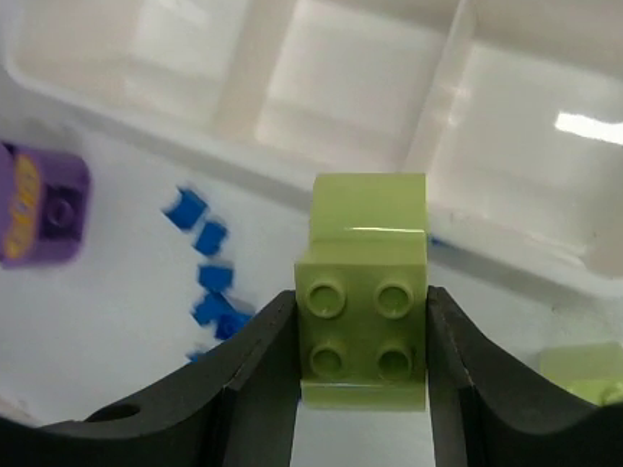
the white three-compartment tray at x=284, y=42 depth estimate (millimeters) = 268
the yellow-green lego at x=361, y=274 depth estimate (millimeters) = 136
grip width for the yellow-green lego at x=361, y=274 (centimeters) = 3.1
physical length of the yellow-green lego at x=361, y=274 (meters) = 0.063
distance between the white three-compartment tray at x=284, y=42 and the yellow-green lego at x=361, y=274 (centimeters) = 17.0
